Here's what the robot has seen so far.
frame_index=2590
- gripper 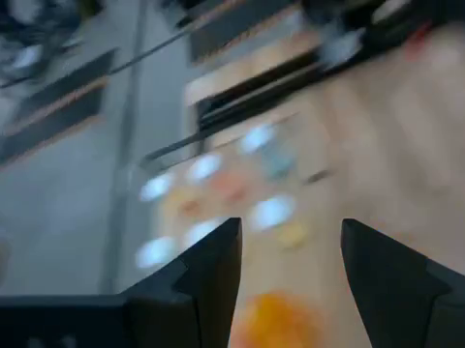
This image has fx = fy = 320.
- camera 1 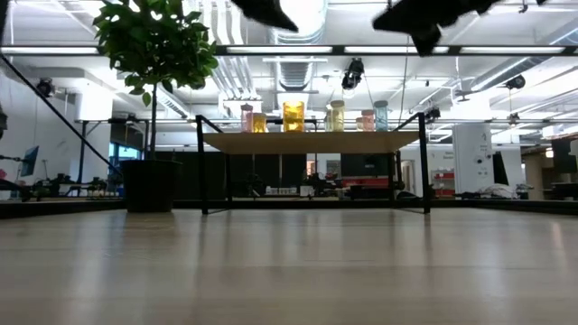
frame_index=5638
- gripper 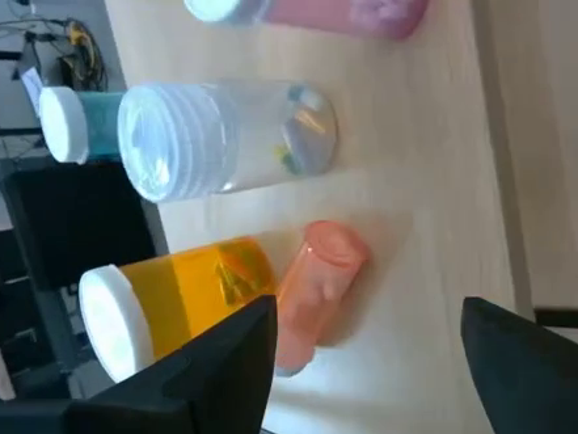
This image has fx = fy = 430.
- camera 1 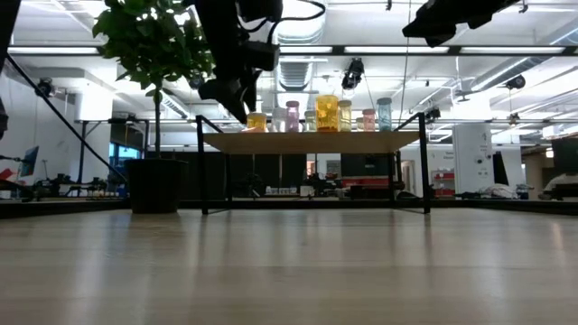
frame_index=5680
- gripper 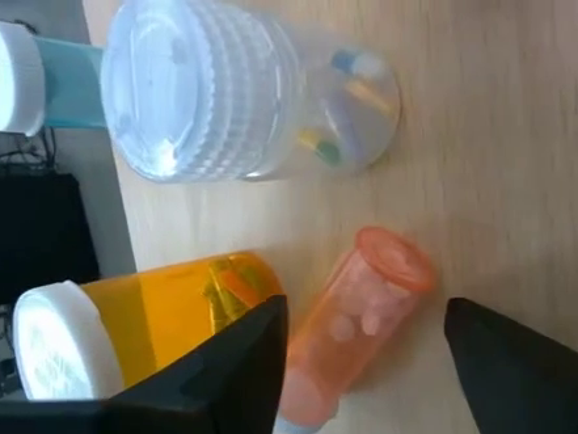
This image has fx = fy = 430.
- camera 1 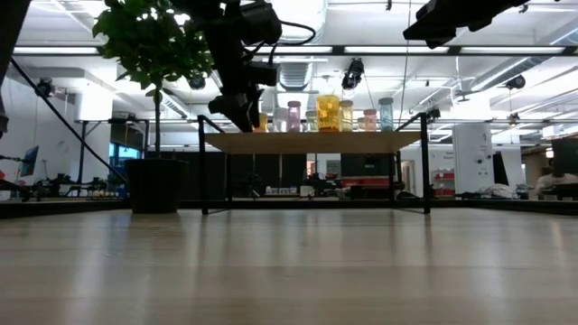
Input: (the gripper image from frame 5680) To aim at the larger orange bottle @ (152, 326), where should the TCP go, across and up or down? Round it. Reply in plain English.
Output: Slide 6 cm to the left and 1 cm down.
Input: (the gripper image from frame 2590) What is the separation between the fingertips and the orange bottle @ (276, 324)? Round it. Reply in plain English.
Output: That's about 13 cm.
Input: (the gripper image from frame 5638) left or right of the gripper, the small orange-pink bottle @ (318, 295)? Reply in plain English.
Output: My answer: left.
